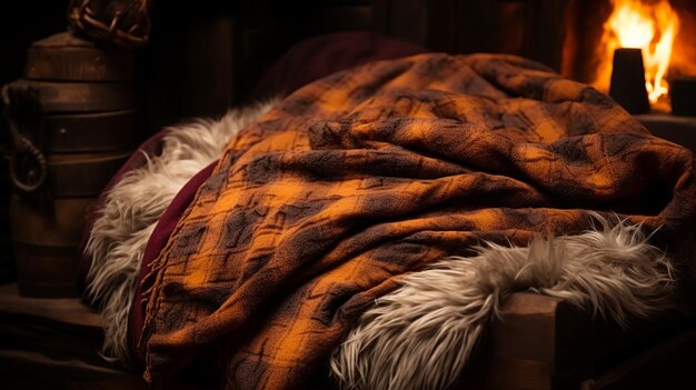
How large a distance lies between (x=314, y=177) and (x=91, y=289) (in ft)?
1.72

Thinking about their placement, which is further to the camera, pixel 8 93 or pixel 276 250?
pixel 8 93

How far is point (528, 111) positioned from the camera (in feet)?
6.19

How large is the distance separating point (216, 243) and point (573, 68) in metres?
1.26

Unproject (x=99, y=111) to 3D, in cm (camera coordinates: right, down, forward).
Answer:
(-50, -17, 199)

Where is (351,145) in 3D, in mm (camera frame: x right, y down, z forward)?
(7, -84, 1652)

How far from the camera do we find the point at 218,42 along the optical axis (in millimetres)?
2447

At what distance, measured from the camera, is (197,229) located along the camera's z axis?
1570 mm

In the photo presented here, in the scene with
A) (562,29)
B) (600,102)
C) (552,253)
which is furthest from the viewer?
(562,29)

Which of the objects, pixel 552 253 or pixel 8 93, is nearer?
pixel 552 253

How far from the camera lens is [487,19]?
2562mm

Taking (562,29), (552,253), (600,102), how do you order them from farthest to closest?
(562,29), (600,102), (552,253)

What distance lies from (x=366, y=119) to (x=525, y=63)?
58 cm

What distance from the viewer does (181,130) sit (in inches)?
79.7

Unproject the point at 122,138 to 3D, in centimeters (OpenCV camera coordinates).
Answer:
(-47, -12, 206)

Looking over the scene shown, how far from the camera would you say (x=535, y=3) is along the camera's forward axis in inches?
96.9

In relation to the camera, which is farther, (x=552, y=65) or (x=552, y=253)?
(x=552, y=65)

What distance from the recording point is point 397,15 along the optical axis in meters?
2.57

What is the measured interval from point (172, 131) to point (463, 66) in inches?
25.1

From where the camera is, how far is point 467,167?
1.57m

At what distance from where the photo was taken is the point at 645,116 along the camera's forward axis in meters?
2.05

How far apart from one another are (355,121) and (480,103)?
0.36 meters

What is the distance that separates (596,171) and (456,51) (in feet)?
3.71
